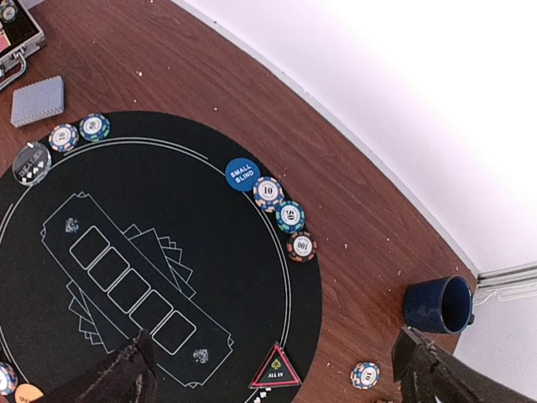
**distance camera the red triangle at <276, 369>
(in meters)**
0.310 metres

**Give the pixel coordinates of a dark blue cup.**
<438, 305>

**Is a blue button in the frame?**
yes

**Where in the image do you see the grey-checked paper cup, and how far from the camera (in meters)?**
grey-checked paper cup not found

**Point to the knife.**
knife not visible

